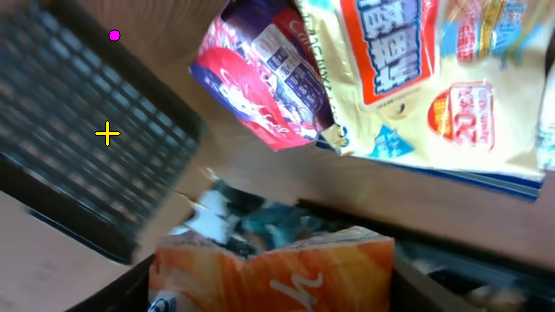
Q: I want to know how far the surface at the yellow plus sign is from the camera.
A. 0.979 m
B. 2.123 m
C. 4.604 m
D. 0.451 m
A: D. 0.451 m
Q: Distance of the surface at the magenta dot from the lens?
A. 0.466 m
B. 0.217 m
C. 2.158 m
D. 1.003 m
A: A. 0.466 m
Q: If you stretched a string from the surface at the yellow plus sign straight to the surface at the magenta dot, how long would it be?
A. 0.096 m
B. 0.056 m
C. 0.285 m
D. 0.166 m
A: D. 0.166 m
